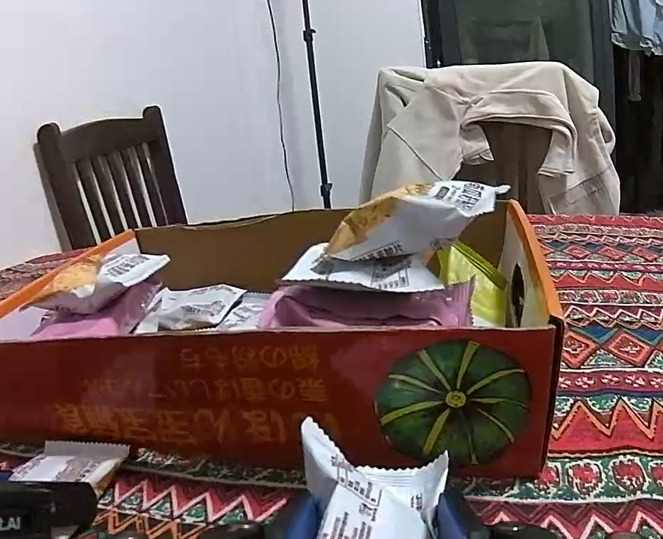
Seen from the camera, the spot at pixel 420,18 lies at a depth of 1.7m.
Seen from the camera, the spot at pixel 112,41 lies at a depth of 1.1m.
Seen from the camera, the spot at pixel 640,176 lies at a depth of 2.9m.
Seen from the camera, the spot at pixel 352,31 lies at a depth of 1.7m.
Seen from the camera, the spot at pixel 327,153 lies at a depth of 1.9m.
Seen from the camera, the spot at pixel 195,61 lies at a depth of 1.4m.
